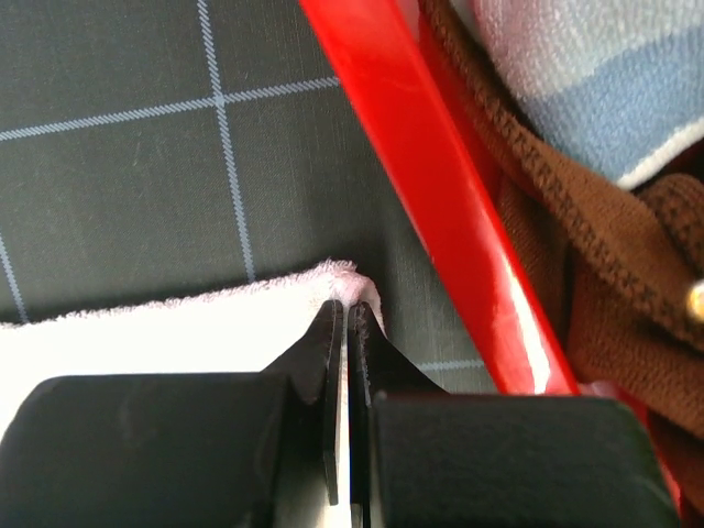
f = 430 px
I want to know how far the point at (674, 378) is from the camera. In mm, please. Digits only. 88
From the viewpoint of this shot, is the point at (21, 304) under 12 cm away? No
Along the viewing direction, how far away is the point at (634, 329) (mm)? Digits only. 99
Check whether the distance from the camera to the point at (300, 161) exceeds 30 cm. No
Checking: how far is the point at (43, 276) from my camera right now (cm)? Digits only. 17.6
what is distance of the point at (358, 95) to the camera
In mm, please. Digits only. 75
